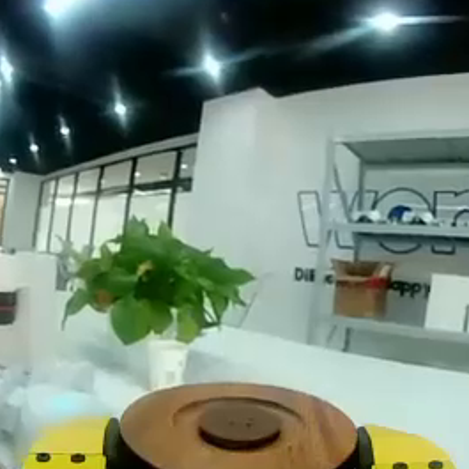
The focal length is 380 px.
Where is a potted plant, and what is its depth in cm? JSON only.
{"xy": [153, 292], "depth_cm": 66.5}
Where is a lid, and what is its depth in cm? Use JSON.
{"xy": [238, 430], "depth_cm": 9.7}
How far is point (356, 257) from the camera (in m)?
2.627
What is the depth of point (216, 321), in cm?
74.9
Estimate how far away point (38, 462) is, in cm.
7.2
